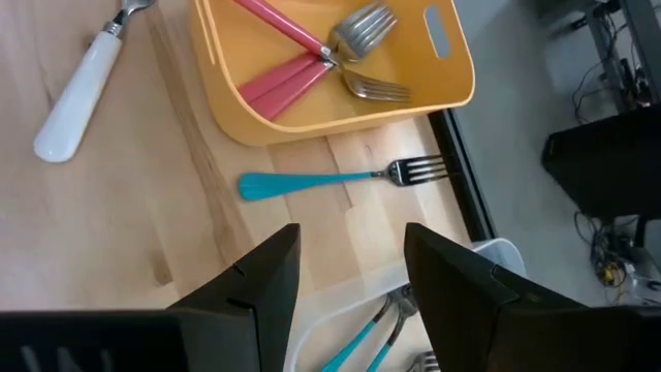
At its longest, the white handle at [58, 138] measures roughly 0.085 meters.
